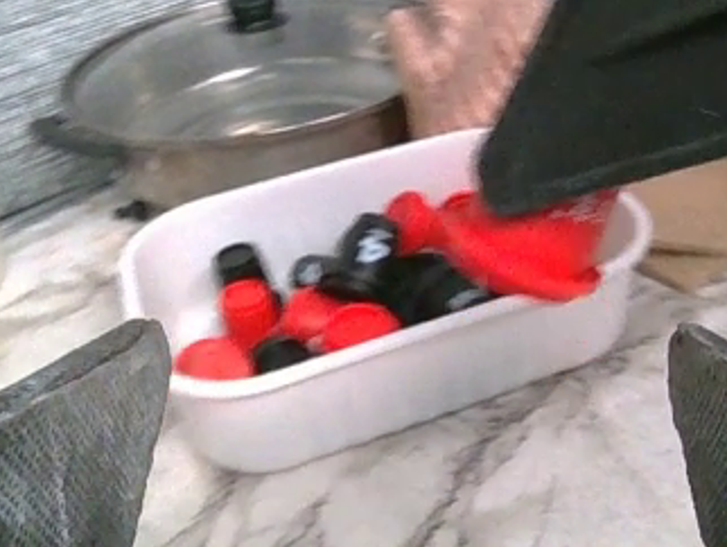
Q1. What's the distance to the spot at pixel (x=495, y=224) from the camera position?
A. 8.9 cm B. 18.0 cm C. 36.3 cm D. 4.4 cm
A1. B.

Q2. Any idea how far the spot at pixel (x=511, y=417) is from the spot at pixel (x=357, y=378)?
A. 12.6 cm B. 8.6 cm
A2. B.

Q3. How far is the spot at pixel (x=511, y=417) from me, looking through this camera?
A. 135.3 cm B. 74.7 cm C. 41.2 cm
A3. C.

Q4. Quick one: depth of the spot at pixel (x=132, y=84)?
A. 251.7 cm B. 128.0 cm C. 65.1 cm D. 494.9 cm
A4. C.

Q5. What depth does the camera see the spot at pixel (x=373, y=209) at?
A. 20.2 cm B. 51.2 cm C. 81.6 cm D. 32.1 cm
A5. B.

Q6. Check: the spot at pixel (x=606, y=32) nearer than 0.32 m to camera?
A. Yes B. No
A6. A.

